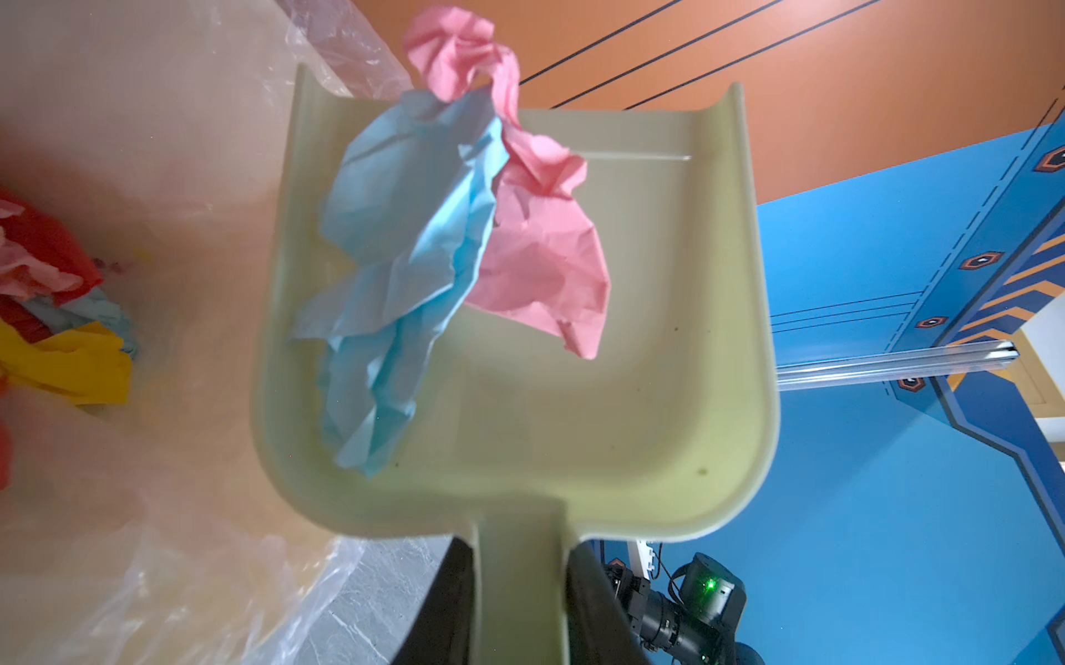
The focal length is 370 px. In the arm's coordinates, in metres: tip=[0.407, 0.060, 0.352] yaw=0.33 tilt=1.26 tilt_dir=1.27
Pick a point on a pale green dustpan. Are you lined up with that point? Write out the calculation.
Pale green dustpan: pixel (663, 345)
Going straight down, the gripper lands at: (516, 540)
Gap right in the picture ≈ 0.010 m
Gap up in the picture ≈ 0.045 m
Picture right, in the arm's axes = (cos(yaw), sin(yaw)) = (cos(0.33), sin(0.33)) = (0.946, 0.324)
Picture up, in the arm's axes = (-sin(yaw), cos(yaw)) = (-0.324, 0.946)
Move = gap right × picture right + gap up × picture up = 0.010 × (0.946, 0.324) + 0.045 × (-0.324, 0.946) = (-0.005, 0.046) m
New position = tip + move = (0.407, 0.060) + (-0.005, 0.046) = (0.402, 0.106) m
Length of the move = √((-0.005)² + 0.046²) = 0.046 m
Lined up (within 0.02 m)? 0.046 ≥ 0.02, so no
